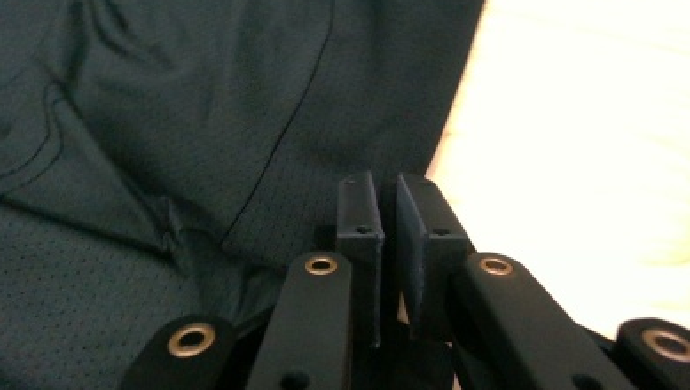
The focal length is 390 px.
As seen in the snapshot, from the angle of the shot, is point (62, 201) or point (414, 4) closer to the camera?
point (62, 201)

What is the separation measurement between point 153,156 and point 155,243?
0.040 m

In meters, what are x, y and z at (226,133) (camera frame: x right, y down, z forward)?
(-0.045, -0.023, 0.147)

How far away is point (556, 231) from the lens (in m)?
0.114

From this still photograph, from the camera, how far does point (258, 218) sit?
4.90 inches

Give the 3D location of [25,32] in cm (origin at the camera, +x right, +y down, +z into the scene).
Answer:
(-15.0, -7.6, 17.9)

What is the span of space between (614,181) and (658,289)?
0.110 feet

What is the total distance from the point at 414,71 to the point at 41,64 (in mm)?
165

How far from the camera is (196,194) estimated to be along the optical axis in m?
0.134

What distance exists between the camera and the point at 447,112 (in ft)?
0.430

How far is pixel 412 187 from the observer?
0.094 m

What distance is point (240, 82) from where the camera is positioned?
16.1 centimetres

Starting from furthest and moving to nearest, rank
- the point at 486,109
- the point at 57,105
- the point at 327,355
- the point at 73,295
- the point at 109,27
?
1. the point at 109,27
2. the point at 57,105
3. the point at 486,109
4. the point at 73,295
5. the point at 327,355

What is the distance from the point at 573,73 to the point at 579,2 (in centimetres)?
3.7

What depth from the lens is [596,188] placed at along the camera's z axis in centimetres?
12.0

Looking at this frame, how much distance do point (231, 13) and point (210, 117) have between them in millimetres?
59

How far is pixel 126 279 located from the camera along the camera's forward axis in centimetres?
11.2

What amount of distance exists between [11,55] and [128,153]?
8.7 centimetres

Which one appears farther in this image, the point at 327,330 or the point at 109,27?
the point at 109,27

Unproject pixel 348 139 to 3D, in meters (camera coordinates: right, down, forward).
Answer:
(0.001, -0.020, 0.140)

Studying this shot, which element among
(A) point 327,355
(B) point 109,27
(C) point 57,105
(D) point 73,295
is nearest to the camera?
(A) point 327,355

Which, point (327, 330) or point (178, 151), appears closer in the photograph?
point (327, 330)

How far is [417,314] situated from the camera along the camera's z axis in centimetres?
8.0
